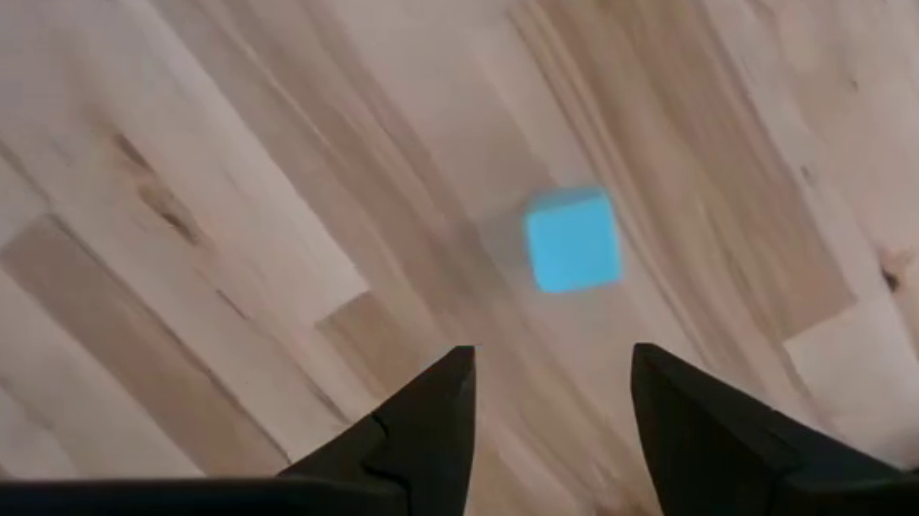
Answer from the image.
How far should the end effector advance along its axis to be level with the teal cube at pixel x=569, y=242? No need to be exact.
8 centimetres

